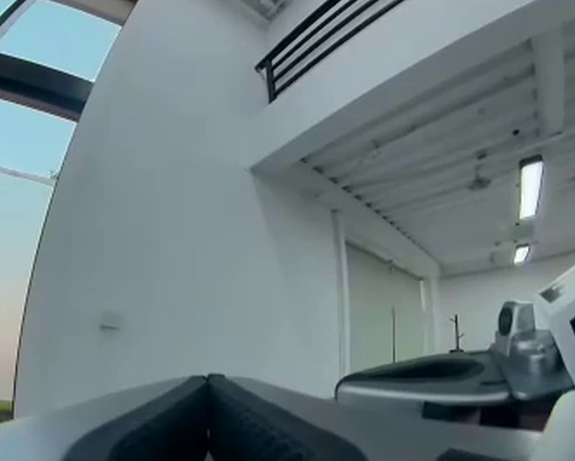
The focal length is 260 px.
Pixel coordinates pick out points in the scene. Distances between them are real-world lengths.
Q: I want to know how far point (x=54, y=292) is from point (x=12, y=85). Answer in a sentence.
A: That's roughly 1.388 m.
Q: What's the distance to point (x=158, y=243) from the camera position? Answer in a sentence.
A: I'd estimate 1.181 m.
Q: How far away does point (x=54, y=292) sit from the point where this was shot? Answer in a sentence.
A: The depth is 0.746 m.
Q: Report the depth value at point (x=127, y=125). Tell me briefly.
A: 1.205 m from the camera.
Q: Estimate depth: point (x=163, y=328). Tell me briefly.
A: 1.084 m from the camera.
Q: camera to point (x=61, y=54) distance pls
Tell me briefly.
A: 1.201 m.
